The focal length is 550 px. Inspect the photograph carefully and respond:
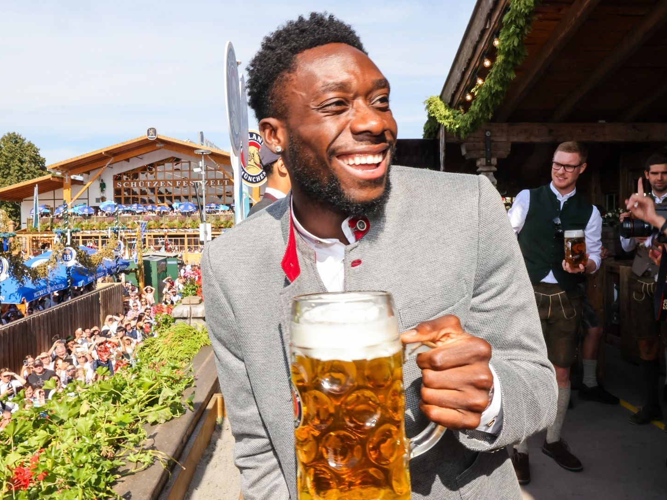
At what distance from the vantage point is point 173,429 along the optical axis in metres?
2.84

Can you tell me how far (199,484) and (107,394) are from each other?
730 millimetres

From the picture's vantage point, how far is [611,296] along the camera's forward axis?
19.0 feet

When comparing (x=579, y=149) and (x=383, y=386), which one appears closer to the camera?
(x=383, y=386)

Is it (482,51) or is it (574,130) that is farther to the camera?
(574,130)

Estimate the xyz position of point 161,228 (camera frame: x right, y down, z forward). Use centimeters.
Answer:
(-1055, -130, 3371)

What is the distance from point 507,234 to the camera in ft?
3.47

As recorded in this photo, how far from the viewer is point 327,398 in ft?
2.48

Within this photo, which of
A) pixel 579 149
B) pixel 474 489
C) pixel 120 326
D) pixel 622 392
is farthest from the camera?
pixel 120 326

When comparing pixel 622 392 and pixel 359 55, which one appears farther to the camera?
pixel 622 392

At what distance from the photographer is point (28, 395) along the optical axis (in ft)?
21.0

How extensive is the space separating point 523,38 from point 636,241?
1.88m

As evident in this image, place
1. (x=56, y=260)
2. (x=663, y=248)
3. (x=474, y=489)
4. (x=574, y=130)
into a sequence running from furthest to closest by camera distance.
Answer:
(x=56, y=260) → (x=574, y=130) → (x=663, y=248) → (x=474, y=489)

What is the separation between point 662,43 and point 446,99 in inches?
88.5

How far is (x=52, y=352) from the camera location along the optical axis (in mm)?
9241

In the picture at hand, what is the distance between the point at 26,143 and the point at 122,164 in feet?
88.7

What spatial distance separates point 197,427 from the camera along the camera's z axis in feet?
11.1

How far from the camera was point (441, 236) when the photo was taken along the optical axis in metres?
1.02

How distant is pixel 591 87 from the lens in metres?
6.08

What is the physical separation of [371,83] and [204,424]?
2960 millimetres

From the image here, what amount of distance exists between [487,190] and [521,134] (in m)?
6.61

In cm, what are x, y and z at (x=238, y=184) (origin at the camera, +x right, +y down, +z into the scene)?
(-71, -49, 407)

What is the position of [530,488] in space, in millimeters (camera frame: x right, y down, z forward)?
(1129, 1369, 3158)
